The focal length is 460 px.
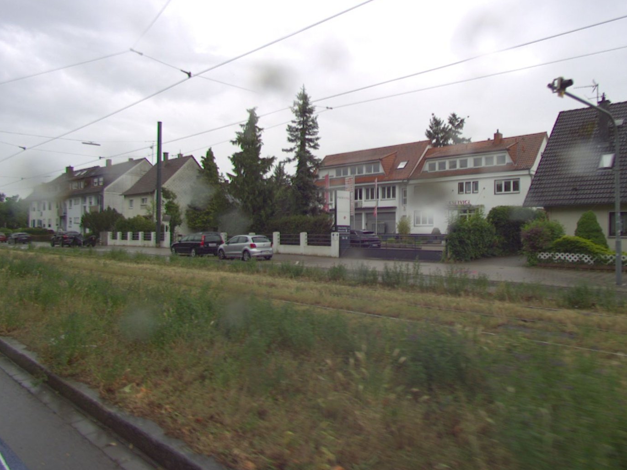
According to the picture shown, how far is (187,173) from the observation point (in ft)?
190

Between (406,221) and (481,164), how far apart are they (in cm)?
1086

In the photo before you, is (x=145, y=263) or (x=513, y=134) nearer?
(x=145, y=263)

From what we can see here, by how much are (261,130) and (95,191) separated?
41676mm

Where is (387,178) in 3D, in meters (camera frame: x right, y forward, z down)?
(9.08, 55.32, -6.73)

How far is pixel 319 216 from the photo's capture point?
1291 inches

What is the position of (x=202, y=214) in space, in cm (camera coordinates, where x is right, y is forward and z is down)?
(-1335, 5671, -245)

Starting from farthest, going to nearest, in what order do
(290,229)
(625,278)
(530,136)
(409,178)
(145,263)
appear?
(409,178) > (530,136) > (290,229) > (145,263) > (625,278)

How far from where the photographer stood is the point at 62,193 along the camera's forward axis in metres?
78.1

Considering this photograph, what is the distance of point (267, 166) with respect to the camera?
34.9m

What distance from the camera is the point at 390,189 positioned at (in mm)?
57665

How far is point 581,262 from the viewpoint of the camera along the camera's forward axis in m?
17.3

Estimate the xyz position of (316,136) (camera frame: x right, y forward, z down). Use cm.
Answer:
(24, 3341, -708)

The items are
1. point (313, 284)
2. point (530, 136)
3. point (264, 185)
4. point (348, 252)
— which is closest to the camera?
point (313, 284)

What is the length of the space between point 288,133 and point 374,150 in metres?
31.2

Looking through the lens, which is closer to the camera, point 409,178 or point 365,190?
point 409,178

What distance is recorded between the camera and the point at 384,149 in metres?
61.1

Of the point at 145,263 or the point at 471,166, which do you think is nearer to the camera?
the point at 145,263

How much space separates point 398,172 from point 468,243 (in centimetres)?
3378

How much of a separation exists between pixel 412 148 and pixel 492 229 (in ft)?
114

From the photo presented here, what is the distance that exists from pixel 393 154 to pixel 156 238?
3140 cm

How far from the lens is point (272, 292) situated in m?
11.6

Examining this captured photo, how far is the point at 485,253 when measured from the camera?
2355 cm
